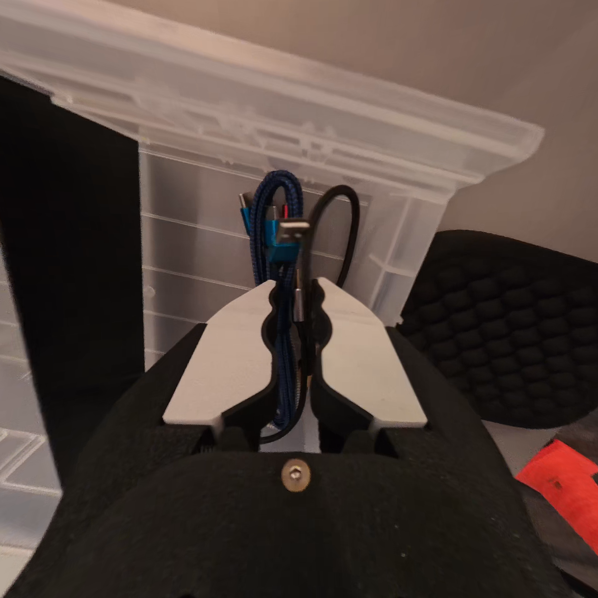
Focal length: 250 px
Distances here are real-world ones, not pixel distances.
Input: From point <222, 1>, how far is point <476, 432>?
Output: Around 195 millimetres.
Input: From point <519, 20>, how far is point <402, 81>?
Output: Around 53 millimetres.
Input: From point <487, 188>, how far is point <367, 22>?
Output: Around 104 millimetres.
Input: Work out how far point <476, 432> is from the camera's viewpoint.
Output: Around 61 millimetres.
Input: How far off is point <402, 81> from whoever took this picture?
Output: Around 126 millimetres.
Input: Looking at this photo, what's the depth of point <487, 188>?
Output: Around 143 millimetres.
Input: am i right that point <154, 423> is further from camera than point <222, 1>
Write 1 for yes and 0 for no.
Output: 0
